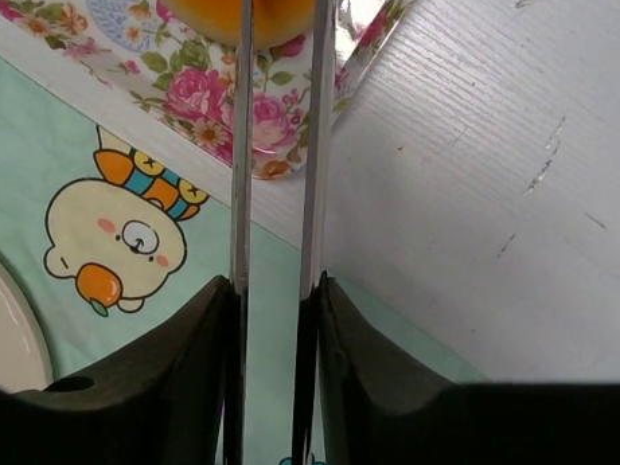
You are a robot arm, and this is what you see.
Is the distance from the camera to pixel column 523, row 39 smaller than the distance from the camera to pixel column 11, row 108?
yep
Is the distance from the camera to pixel column 600, row 261 smaller than the distance from the camera to pixel column 410, row 358?
nope
From pixel column 410, row 358, how far is pixel column 11, row 108?
about 241 mm
